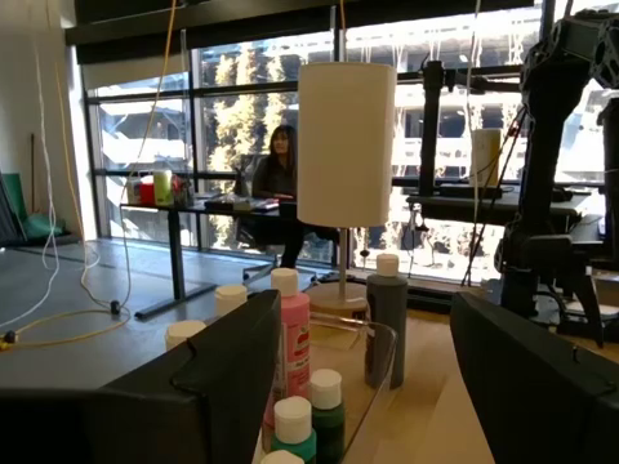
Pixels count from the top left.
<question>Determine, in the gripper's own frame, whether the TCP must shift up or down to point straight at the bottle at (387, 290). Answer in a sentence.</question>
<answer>Move the gripper down.</answer>
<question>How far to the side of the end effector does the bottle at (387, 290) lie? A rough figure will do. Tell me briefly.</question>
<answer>Something like 6 cm to the right.</answer>
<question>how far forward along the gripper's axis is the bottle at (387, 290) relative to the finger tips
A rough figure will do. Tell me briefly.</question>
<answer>Roughly 34 cm ahead of the tips.</answer>
